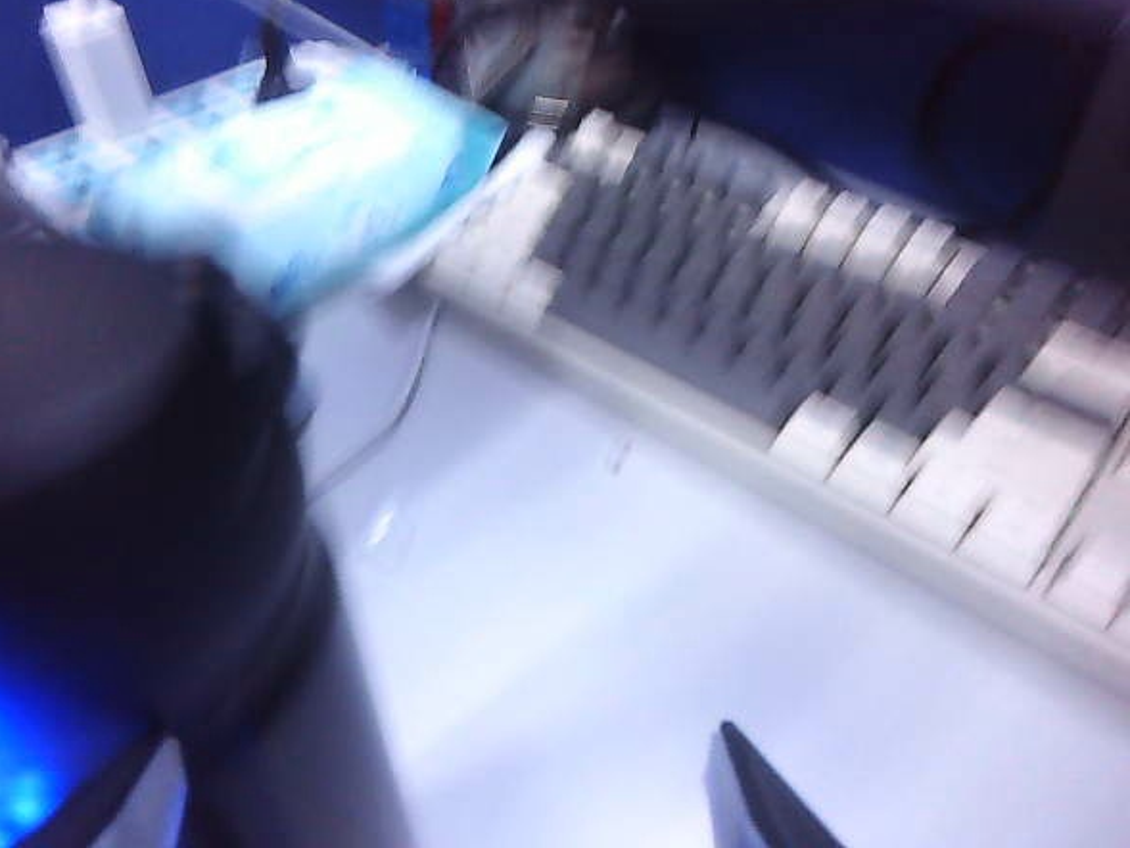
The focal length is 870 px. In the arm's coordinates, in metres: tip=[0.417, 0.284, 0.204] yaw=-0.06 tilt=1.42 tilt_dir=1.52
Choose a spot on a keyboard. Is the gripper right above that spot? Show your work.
Keyboard: pixel (919, 382)
Where the gripper would land: below the image
Gap right in the image: about 0.149 m
Gap up in the image: about 0.210 m
Image right, in the arm's axes = (cos(yaw), sin(yaw)) = (cos(-0.06), sin(-0.06)) = (0.998, -0.060)
Image up, in the arm's axes = (-sin(yaw), cos(yaw)) = (0.060, 0.998)
Move = gap right * image right + gap up * image up = 0.149 * (0.998, -0.060) + 0.210 * (0.060, 0.998) = (0.161, 0.201) m
Goal = tip + move = (0.417, 0.284) + (0.161, 0.201) = (0.578, 0.485) m
Distance to move = sqrt(0.161^2 + 0.201^2) = 0.258 m
Lined up (within 0.02 m)? 0.258 >= 0.02, so no
